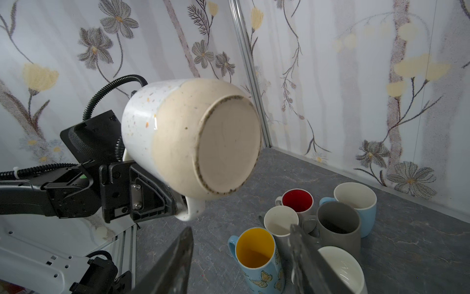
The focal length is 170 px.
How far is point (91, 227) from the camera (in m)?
0.626
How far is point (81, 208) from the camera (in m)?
0.247
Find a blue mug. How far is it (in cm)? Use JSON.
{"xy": [355, 194], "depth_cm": 41.0}
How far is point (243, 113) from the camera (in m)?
0.117
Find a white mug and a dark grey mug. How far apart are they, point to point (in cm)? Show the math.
White mug: pixel (191, 127), depth ≈ 9.2 cm
Dark grey mug: pixel (338, 219), depth ≈ 37.7 cm
Gap across the image ≈ 30.5 cm
Depth gap = 37.7 − 9.2 = 28.5 cm
Total distance = √(gap across the image² + depth gap²) = √(30.5² + 28.5²) = 41.7 cm
